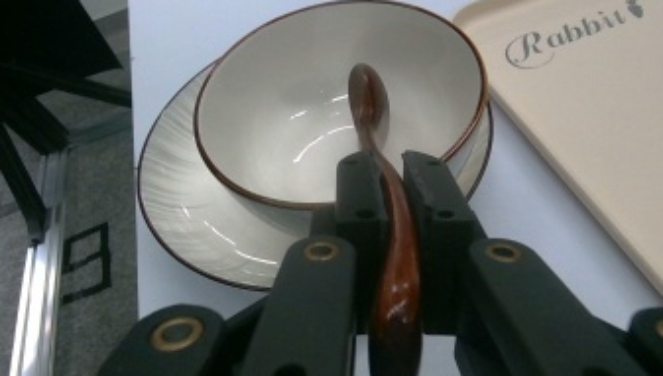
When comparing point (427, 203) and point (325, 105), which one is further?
point (325, 105)

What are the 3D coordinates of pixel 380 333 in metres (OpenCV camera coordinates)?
(0.009, 0.027, 0.078)

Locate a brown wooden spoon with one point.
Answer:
(366, 97)

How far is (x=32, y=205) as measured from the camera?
1.181 meters

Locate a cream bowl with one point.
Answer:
[278, 111]

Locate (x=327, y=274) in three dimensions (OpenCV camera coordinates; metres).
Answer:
(-0.001, 0.014, 0.071)

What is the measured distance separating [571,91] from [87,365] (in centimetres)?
104.8

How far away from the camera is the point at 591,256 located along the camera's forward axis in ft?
0.596

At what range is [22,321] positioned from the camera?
1019 millimetres

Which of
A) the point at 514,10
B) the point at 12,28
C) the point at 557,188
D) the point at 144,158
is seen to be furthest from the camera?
the point at 12,28

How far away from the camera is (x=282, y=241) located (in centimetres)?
20.7

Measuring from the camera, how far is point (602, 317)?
6.52 inches

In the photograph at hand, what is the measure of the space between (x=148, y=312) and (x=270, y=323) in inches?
6.80

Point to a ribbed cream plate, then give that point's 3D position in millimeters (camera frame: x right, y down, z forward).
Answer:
(180, 207), at (-75, 10, 218)

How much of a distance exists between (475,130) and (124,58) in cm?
169.6

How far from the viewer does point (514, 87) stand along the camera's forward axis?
0.815 feet

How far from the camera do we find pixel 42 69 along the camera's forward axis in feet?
4.042

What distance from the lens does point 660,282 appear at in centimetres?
16.2

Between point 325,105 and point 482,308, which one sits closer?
point 482,308

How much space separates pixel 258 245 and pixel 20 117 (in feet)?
4.430
